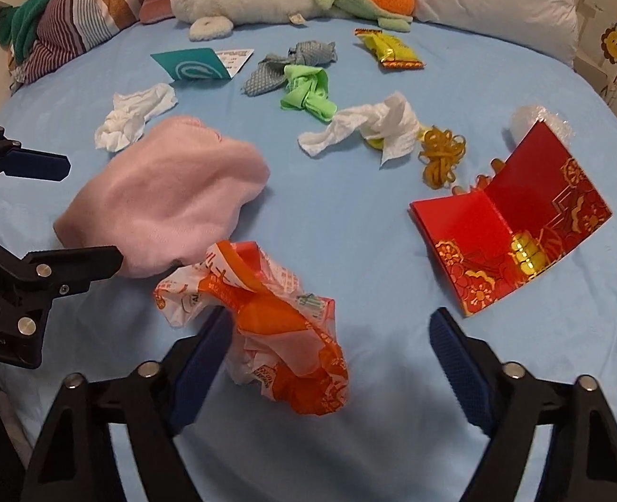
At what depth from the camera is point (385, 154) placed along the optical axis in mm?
219

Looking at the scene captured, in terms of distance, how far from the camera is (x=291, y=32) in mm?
355

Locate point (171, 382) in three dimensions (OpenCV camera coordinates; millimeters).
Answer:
(-39, 37, 70)

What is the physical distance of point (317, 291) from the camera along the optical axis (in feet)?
0.59

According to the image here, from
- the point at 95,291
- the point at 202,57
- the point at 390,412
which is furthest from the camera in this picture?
the point at 202,57

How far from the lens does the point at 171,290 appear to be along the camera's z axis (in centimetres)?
12.1

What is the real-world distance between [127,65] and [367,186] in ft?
1.51

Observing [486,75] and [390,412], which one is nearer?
[390,412]

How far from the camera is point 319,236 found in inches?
7.70

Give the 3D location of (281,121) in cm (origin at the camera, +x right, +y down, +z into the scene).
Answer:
(-2.7, -11.8, 25.0)

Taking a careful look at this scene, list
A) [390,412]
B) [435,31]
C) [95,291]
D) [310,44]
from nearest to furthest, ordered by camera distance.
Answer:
1. [390,412]
2. [95,291]
3. [310,44]
4. [435,31]

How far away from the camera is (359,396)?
14.9cm

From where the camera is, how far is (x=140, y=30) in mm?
452

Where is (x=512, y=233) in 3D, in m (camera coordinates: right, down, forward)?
(0.165, -0.012, 0.194)

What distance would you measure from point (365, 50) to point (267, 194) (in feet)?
0.92

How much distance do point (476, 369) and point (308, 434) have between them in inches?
4.25

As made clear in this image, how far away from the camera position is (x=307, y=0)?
0.34 m

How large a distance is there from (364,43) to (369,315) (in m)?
0.37

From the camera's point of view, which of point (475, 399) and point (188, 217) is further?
point (188, 217)

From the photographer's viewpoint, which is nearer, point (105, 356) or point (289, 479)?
point (289, 479)

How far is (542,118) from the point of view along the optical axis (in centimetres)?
19.9

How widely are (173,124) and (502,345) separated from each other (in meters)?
0.25

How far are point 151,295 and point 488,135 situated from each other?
1.119 feet
